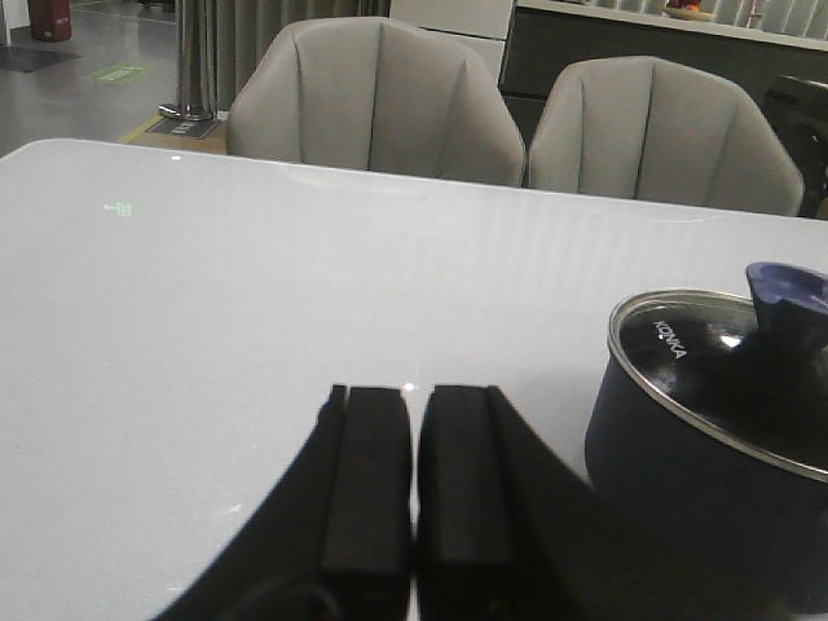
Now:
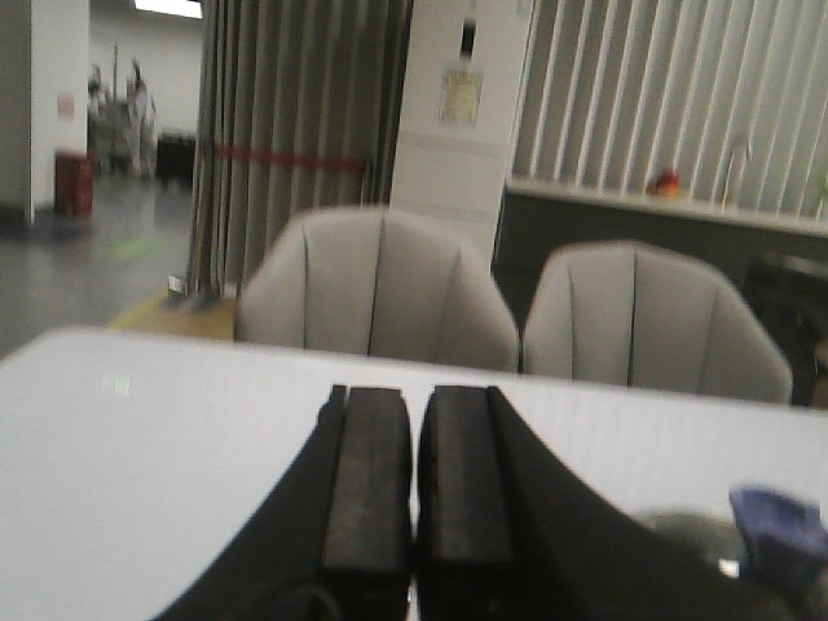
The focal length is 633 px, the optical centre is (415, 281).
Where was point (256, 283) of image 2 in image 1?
[247, 95]
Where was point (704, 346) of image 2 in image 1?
[717, 159]
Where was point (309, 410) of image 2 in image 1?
[309, 217]
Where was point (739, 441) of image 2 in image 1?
[744, 247]
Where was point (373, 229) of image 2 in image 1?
[370, 38]
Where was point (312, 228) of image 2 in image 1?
[304, 36]
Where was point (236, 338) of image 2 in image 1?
[229, 151]
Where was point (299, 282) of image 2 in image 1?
[293, 93]
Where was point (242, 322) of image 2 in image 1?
[234, 135]
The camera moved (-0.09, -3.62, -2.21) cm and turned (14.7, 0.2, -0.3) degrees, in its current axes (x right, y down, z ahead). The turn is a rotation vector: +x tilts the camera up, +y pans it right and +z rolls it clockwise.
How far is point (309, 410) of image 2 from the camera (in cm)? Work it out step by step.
Same point in image 1: (309, 217)
Lens distortion: small
Corrected for the turn = (309, 217) rotated by (-14.7, -0.2, 0.3) degrees = (306, 380)
Disparity in y = 380 − 410 = -30 px
Pixels from centre = 380 − 281 = 99 px
Depth = (focal length × move down − pixels from centre × move ahead) ÷ disparity = (633 × (-3.62) − 99 × (-2.21)) ÷ (-30) = (-2291.46 − (-218.79)) ÷ (-30) = -2072.67 ÷ (-30) = 69.1 cm
